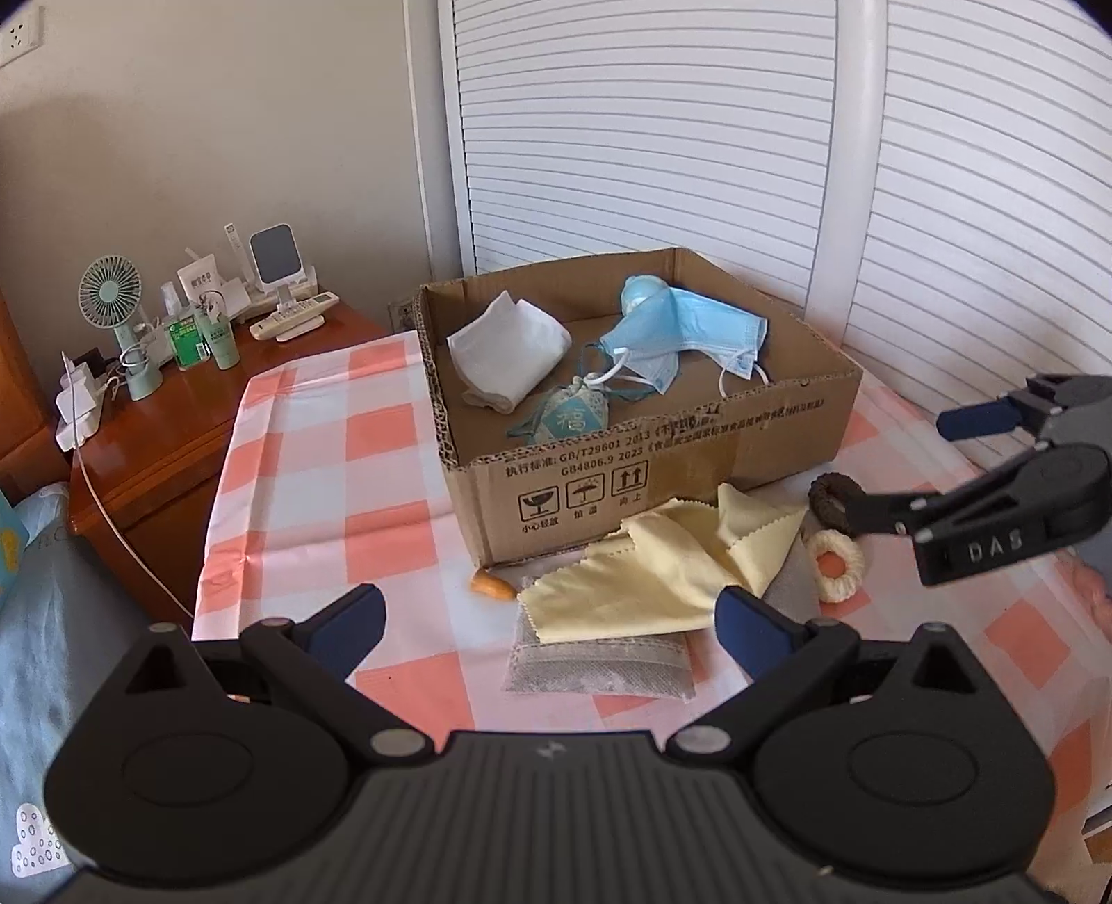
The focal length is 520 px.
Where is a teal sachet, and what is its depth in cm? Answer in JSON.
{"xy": [570, 416], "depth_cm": 31.8}
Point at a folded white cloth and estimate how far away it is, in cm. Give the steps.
Location: (507, 358)
Edge pixels: (472, 321), (537, 385)
Span in the image = √((537 − 472)² + (385 − 321)²) = 91 px
Physical span ≈ 6.5 cm
Depth = focal length × physical span / span in the image = 520 × 6.5 / 91 = 37.1 cm
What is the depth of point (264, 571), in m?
0.28
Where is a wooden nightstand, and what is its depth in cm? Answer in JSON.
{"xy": [181, 416], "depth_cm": 52.3}
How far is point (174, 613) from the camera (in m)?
0.53
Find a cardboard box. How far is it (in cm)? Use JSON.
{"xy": [695, 466], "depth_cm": 27.6}
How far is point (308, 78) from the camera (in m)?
0.65
